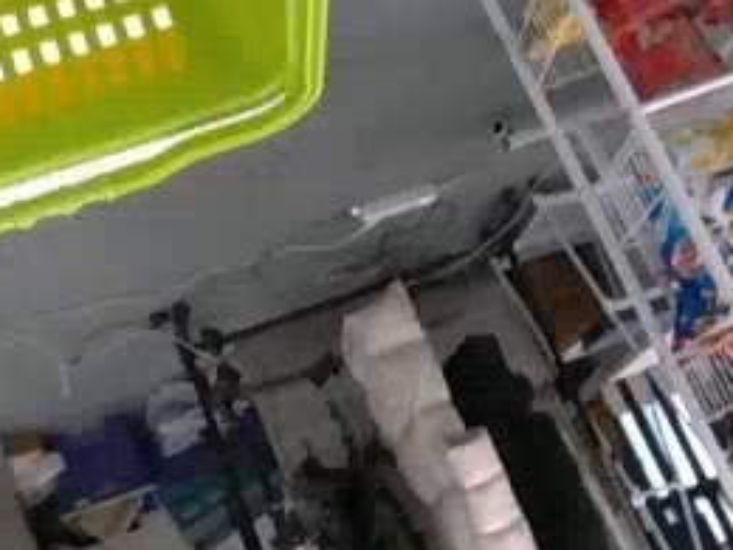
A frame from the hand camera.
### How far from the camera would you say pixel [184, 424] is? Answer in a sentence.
The distance from the camera to pixel [184, 424] is 417.3 cm.

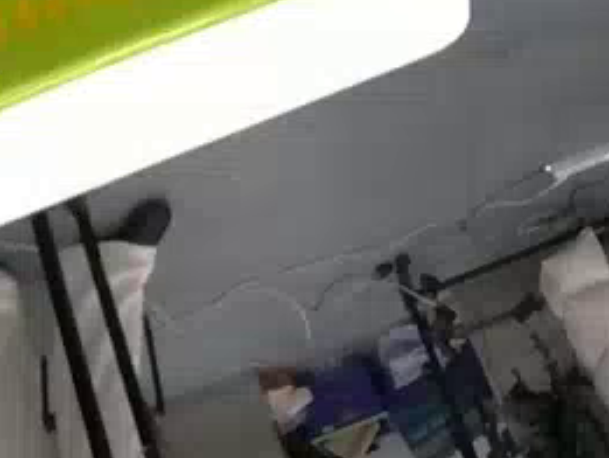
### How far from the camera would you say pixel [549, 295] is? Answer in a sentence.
The distance from the camera to pixel [549, 295] is 316.6 cm.

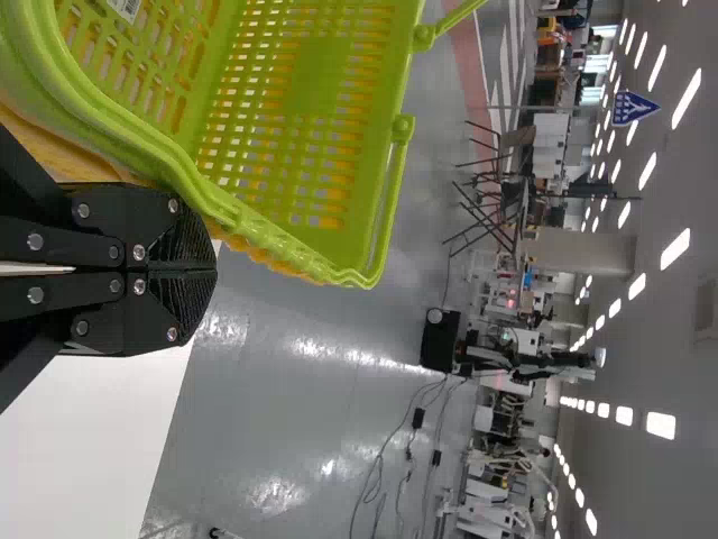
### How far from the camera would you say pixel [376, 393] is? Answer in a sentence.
The distance from the camera to pixel [376, 393] is 325.6 cm.

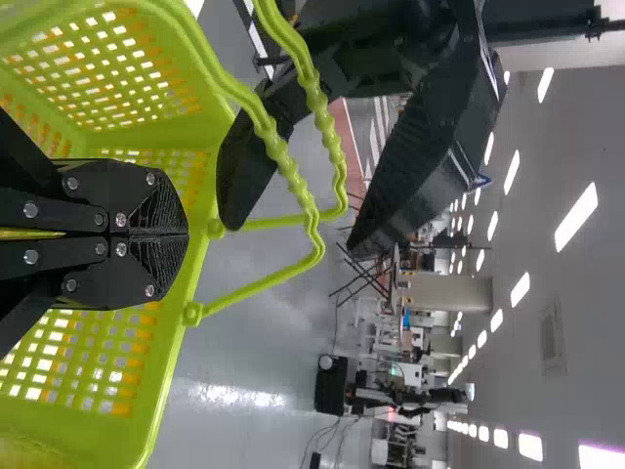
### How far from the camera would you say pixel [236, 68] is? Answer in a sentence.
The distance from the camera to pixel [236, 68] is 243.3 cm.

